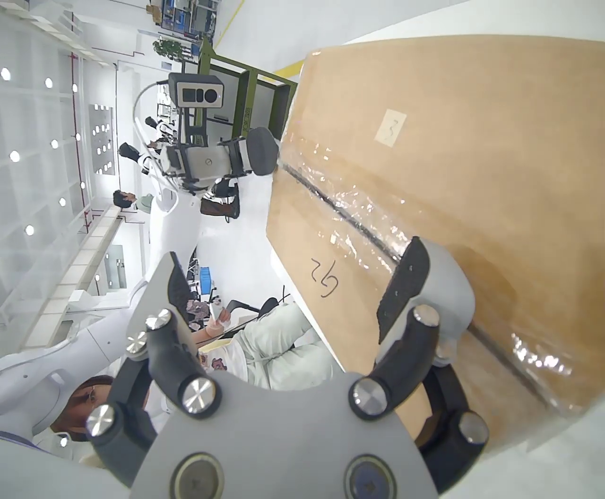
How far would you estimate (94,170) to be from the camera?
221.53 inches

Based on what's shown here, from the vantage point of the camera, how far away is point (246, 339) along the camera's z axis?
94.5 centimetres

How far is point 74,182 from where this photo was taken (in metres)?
5.51

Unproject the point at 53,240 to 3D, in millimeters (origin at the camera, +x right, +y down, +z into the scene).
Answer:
(-5636, 8, 4939)

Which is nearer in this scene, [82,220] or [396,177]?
[396,177]

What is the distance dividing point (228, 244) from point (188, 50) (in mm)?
4805

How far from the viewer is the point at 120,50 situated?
15.954 feet

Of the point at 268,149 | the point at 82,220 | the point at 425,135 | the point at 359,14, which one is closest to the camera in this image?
the point at 425,135

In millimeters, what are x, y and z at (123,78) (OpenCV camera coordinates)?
(-4162, -3927, 5137)

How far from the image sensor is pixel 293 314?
86.8cm

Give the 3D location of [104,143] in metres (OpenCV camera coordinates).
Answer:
(-4.904, -2.479, 5.552)

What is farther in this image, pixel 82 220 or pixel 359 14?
pixel 82 220

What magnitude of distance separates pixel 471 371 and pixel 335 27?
186.0cm

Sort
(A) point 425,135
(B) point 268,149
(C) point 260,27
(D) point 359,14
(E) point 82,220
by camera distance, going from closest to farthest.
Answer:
(A) point 425,135
(B) point 268,149
(D) point 359,14
(C) point 260,27
(E) point 82,220

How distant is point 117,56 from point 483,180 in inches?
306.42

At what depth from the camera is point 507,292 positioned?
0.296 feet

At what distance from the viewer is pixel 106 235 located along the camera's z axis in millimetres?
5724

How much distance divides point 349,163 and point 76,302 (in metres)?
7.26

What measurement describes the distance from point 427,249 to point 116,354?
0.58 metres

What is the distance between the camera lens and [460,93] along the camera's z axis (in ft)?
0.33

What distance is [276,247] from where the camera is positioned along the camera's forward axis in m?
0.33

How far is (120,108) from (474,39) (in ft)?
24.88
